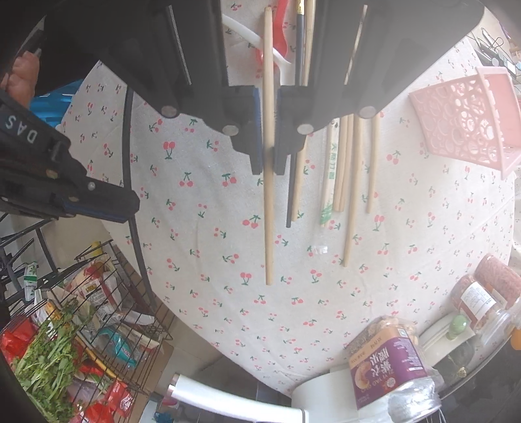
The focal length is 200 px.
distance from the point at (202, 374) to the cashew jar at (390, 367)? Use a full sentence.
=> The actual distance between the point at (202, 374) and the cashew jar at (390, 367) is close to 94.5 cm.
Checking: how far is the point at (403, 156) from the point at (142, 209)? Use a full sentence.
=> The Euclidean distance from the point at (403, 156) to the point at (142, 209) measures 27.4 cm.
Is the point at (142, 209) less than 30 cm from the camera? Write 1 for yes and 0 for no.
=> 1
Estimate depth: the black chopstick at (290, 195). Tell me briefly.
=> The depth of the black chopstick at (290, 195) is 17.4 cm.
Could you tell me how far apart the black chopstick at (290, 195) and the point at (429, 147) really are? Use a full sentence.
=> A string stretched from the black chopstick at (290, 195) to the point at (429, 147) would measure 15.5 cm.
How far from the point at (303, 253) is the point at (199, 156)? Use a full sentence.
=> The point at (303, 253) lies at a distance from the point at (199, 156) of about 13.7 cm.
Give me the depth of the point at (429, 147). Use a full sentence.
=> Seen from the camera, the point at (429, 147) lies at a depth of 14.4 cm.
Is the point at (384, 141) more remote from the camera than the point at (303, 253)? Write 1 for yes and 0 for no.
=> 0
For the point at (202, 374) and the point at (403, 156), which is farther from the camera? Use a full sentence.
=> Of the point at (202, 374) and the point at (403, 156), the one with the larger depth is the point at (202, 374).
